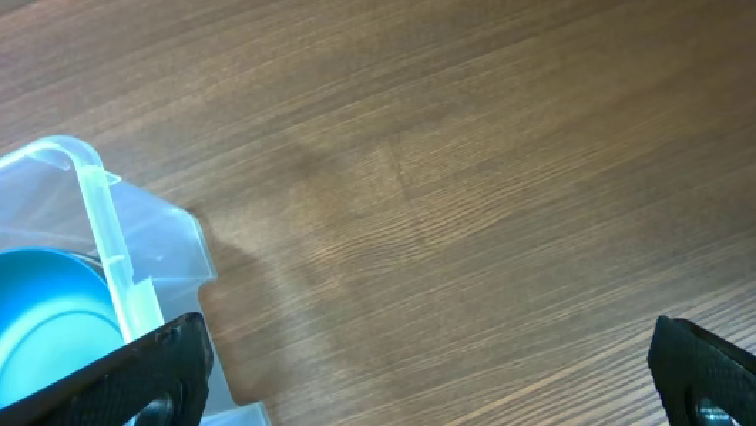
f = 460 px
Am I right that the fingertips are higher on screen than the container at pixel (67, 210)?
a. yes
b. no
b. no
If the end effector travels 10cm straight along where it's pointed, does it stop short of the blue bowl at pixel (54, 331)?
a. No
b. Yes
b. Yes
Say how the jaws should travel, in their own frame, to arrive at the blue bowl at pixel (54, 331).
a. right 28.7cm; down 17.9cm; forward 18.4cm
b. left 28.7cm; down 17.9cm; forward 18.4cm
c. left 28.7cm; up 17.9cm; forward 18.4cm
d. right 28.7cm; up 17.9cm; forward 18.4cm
b. left 28.7cm; down 17.9cm; forward 18.4cm
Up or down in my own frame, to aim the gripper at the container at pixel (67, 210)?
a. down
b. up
a. down
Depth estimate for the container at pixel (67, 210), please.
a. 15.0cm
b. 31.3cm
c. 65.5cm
b. 31.3cm
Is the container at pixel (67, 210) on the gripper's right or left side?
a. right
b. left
b. left
